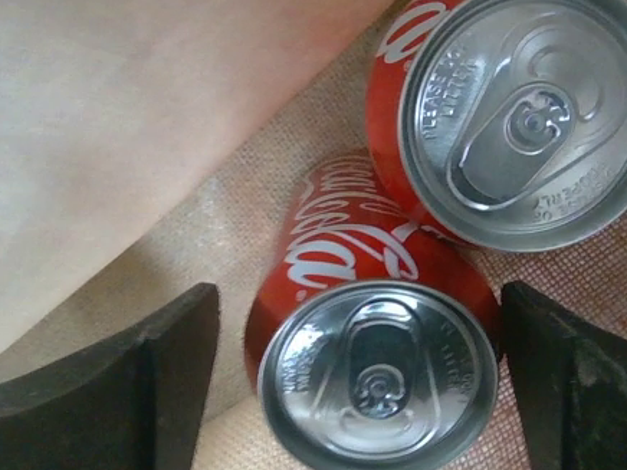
- How far back from the lens is pixel 499,416?
- Approximately 167 mm.
- What's the depth to the upright red cola can located at 376,375?
- About 117 mm from the camera.
- Can you estimate how far pixel 81,424 is from the upright red cola can located at 376,375?
- Around 58 mm, point to point.
- Of pixel 521,288 and pixel 81,424, which one is farther from the camera?
- Pixel 521,288 lies farther out.
